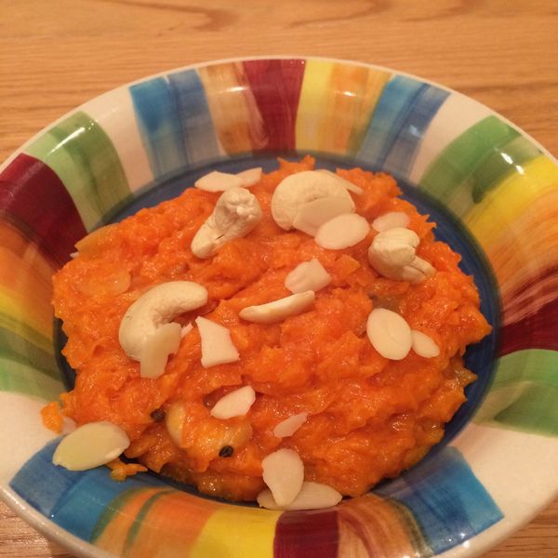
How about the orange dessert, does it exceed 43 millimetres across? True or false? True.
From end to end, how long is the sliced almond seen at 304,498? About 20 millimetres.
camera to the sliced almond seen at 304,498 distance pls About 208 millimetres.
